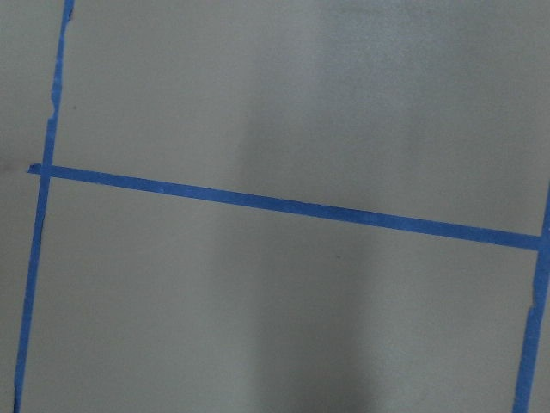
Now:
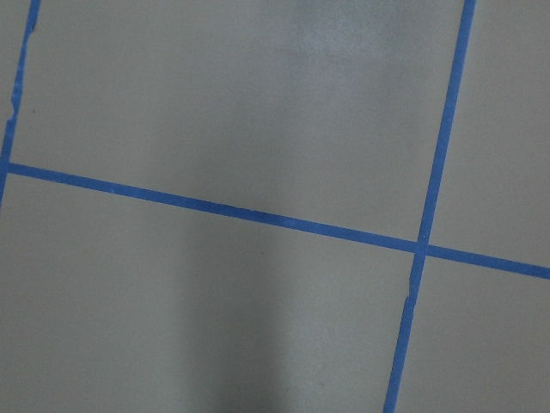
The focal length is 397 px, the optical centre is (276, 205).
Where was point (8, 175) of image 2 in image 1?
[51, 178]
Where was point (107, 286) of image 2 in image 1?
[160, 300]
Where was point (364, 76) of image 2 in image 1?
[458, 29]
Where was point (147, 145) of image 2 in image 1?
[197, 136]
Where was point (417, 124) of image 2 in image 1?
[532, 84]
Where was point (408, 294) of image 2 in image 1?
[532, 304]
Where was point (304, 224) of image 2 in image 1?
[389, 219]
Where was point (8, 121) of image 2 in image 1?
[49, 120]
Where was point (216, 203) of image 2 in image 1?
[280, 199]
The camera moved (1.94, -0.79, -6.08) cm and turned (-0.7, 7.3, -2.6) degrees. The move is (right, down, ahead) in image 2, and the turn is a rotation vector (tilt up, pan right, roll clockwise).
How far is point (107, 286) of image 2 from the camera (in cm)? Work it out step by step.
Match in image 1: (160, 300)
Lens distortion: small
With the camera's turn undone = (160, 300) rotated by (0.7, -7.3, 2.6) degrees = (99, 293)
Parallax in x = 99 − 107 = -8 px, too small to triangulate
Depth by eye ≈ 37.3 cm
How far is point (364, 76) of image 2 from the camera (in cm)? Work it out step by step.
Match in image 1: (458, 29)
Lens distortion: small
With the camera's turn undone = (458, 29) rotated by (0.7, -7.3, 2.6) degrees = (408, 39)
Parallax in x = 408 − 364 = 44 px
Pixels from centre = 408 − 276 = 132 px
Depth = (focal length × move right − pixels from centre × move ahead) / parallax = (397 × 1.94 − 132 × (-6.08)) / 44 = (770.18 − (-802.56)) / 44 = 1572.74 / 44 = 35.7 cm
